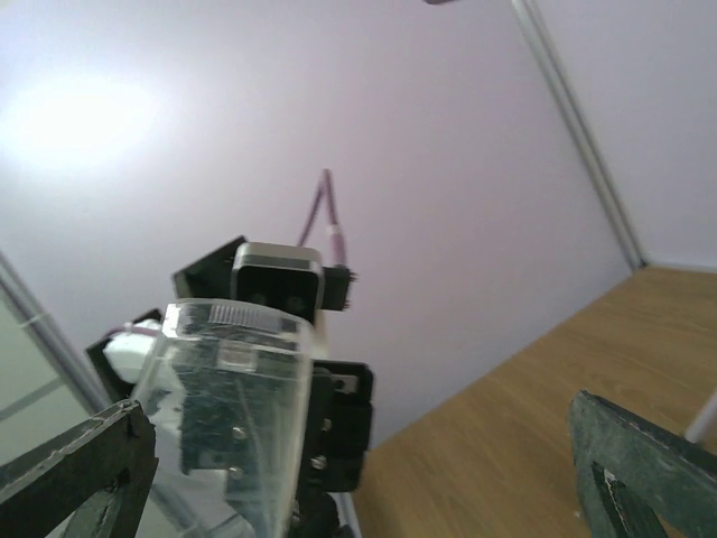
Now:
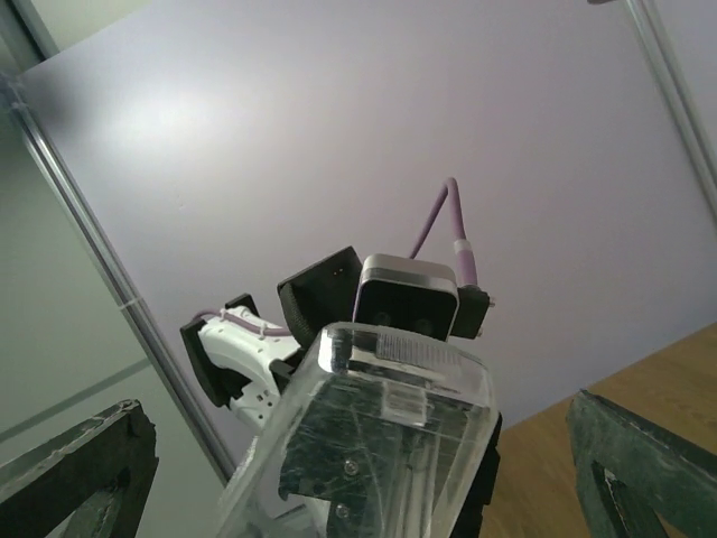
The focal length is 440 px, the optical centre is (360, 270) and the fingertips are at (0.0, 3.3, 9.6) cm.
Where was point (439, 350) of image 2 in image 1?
[264, 312]
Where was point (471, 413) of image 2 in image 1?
[291, 358]
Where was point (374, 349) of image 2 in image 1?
[207, 315]
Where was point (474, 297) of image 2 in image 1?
[338, 274]
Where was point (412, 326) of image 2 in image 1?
[283, 303]
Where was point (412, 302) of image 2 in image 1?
[284, 282]
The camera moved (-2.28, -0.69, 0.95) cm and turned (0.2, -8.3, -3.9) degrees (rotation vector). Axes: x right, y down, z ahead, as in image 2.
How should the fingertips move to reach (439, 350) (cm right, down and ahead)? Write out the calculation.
Match in image 1: (264, 312)
Lens distortion: small
Without the rotation = (264, 312) rotated by (-0.2, 8.3, 3.9) degrees = (326, 308)
Parallax in x = 326 − 439 = -113 px
Pixels from centre = 326 − 360 = -34 px
Depth = (focal length × move right − pixels from centre × move ahead) / parallax = (440 × (-2.28) − (-34) × 0.95) / (-113) = (-1003.2 − (-32.3)) / (-113) = -970.9 / (-113) = 8.6 cm
Right of the camera = (x − centre x) × depth / focal length = (439 − 360) × 8.6 / 440 = 1.5 cm
Down from the camera = (y − centre y) × depth / focal length = (350 − 270) × 8.6 / 440 = 1.6 cm
Offset = (right, down, depth) − fingertips = (1.5, 1.6, 8.6) − (0.0, 3.3, 9.6) = (1.5, -1.7, -1.0) cm
Between the fingers? no
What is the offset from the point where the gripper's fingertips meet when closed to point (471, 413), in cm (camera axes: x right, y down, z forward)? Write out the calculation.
Match in image 1: (291, 358)
Lens distortion: small
Without the rotation = (291, 358) rotated by (-0.2, 8.3, 3.9) degrees = (349, 356)
Parallax in x = 349 − 471 = -122 px
Pixels from centre = 349 − 360 = -11 px
Depth = (focal length × move right − pixels from centre × move ahead) / parallax = (440 × (-2.28) − (-11) × 0.95) / (-122) = (-1003.2 − (-10.45)) / (-122) = -992.75 / (-122) = 8.1 cm
Right of the camera = (x − centre x) × depth / focal length = (471 − 360) × 8.1 / 440 = 2.0 cm
Down from the camera = (y − centre y) × depth / focal length = (413 − 270) × 8.1 / 440 = 2.6 cm
Offset = (right, down, depth) − fingertips = (2.0, 2.6, 8.1) − (0.0, 3.3, 9.6) = (2.0, -0.7, -1.5) cm
Between the fingers? maybe
